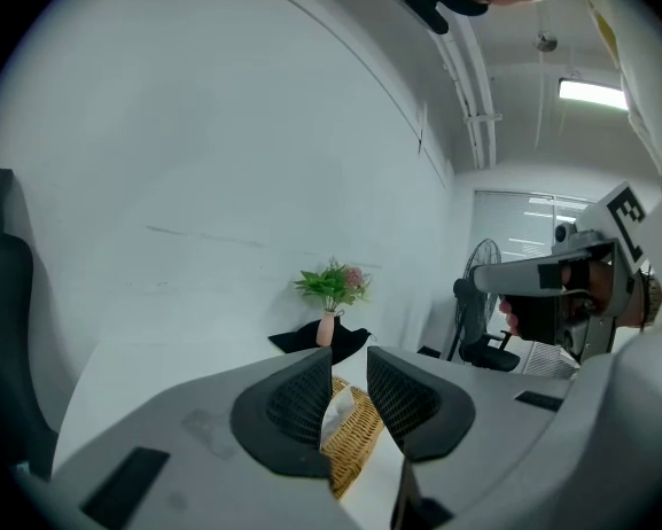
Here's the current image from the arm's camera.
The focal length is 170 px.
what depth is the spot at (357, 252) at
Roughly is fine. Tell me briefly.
About 81 cm from the camera.
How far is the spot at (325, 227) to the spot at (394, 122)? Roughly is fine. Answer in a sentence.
I get 88 cm.
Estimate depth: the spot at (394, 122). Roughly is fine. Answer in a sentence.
It's about 85 cm away.
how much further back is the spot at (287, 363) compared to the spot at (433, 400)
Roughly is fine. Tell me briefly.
Around 4 cm deeper.
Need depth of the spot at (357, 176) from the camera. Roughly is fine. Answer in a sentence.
I'd estimate 72 cm.
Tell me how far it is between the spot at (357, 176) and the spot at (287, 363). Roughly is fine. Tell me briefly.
Close to 79 cm.
